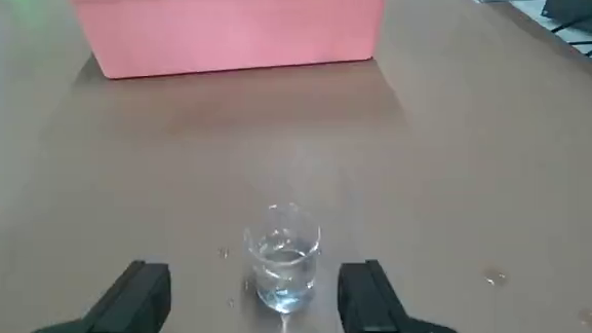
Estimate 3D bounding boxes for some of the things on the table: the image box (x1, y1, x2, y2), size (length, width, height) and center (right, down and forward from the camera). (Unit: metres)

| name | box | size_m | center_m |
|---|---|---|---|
| clear glass cup | [244, 203, 321, 313] | [0.075, 0.047, 0.030] | [-0.006, 0.044, 0.244] |

